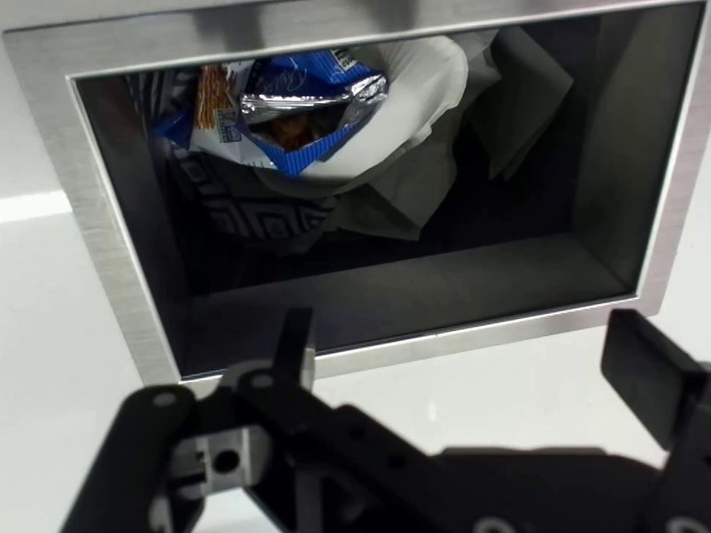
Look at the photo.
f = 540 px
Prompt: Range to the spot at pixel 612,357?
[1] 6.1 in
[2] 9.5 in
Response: 1

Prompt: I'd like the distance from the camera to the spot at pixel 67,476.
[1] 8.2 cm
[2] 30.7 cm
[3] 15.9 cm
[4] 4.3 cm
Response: 2

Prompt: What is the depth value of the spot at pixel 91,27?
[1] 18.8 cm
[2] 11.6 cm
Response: 1

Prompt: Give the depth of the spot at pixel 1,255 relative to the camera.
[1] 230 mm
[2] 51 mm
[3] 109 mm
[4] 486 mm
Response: 1

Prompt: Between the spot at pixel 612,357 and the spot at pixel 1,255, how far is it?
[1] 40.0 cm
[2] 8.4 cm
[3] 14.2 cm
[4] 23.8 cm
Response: 4

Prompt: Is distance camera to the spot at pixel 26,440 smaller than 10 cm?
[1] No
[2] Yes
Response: 1

